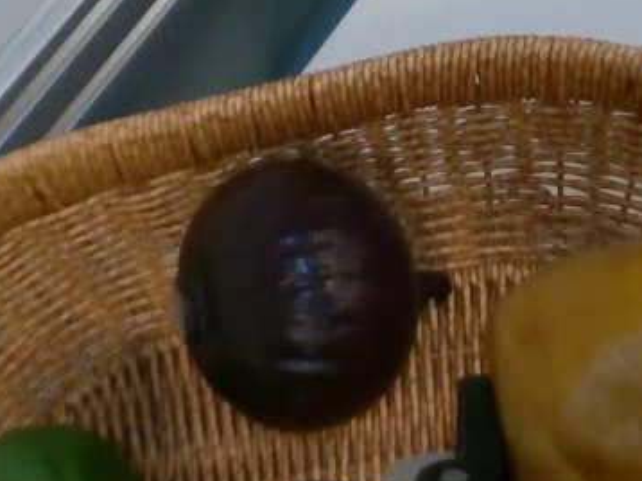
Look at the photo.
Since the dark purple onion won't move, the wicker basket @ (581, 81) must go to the left in the image to meet it.
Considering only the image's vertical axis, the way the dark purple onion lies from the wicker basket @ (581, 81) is down.
